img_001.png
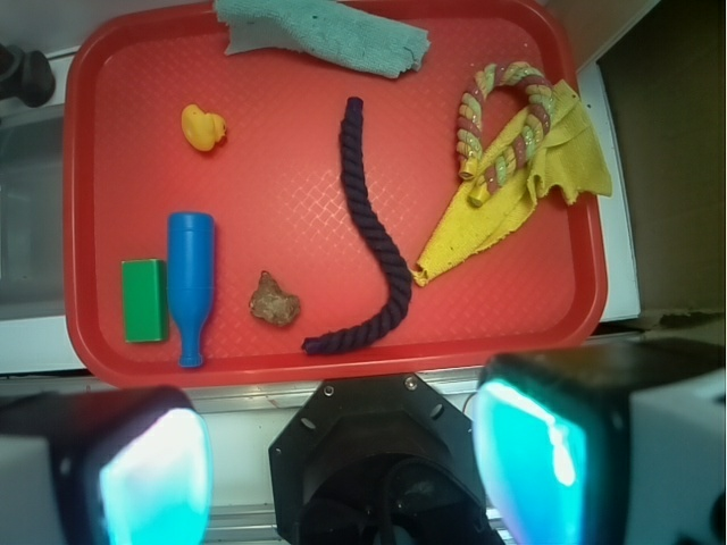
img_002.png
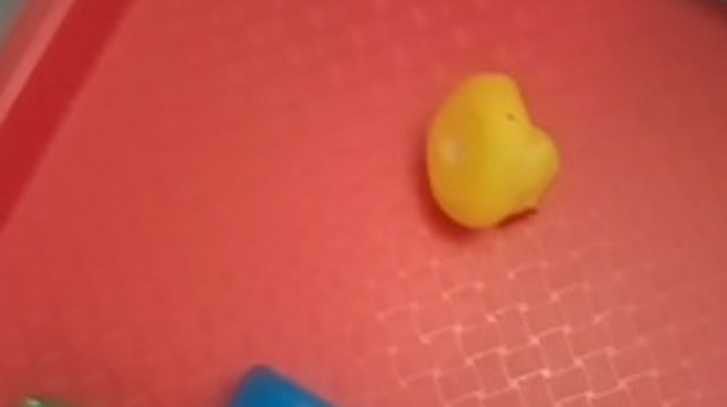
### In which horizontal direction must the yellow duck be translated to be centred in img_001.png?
right

